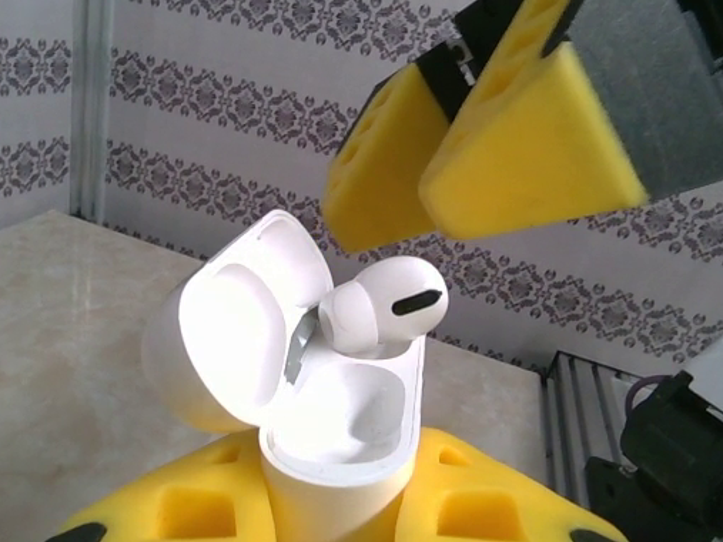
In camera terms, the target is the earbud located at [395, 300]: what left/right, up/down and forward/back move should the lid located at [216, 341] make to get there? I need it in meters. 0.026 m to the right, 0.004 m up and 0.022 m forward.
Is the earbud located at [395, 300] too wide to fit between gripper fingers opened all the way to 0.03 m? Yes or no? No.
